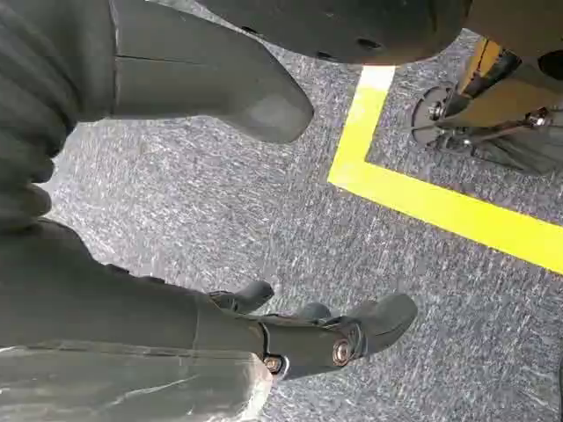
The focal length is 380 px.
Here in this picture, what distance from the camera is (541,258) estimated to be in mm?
521

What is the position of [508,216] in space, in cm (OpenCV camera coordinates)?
(34.5, 0.9, 54.9)

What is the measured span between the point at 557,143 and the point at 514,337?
0.29 metres

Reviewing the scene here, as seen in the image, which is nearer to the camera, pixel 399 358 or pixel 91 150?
pixel 399 358

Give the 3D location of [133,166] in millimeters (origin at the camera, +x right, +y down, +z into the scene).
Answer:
(-438, -132, 1171)

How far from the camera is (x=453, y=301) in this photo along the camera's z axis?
59.7 cm

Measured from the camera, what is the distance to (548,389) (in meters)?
0.51

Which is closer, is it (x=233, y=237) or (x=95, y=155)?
(x=233, y=237)

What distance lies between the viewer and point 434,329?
2.018 feet

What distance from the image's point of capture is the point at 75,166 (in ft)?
4.57

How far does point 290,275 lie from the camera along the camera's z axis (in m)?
0.80

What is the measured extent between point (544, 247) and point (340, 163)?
1.218ft

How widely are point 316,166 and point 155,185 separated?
1.763ft

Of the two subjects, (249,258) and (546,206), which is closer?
(546,206)

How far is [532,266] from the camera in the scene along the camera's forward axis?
528 millimetres

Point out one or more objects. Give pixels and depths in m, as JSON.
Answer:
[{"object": "grey carpet", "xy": [230, 221], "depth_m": 0.916}]

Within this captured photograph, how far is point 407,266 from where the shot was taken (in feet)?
2.12

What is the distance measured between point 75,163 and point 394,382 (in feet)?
4.17
